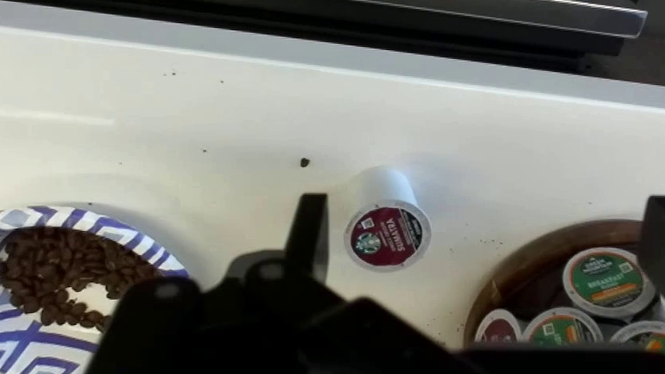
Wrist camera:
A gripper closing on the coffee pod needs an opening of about 4.5 cm.
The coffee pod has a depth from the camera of 32.0 cm.
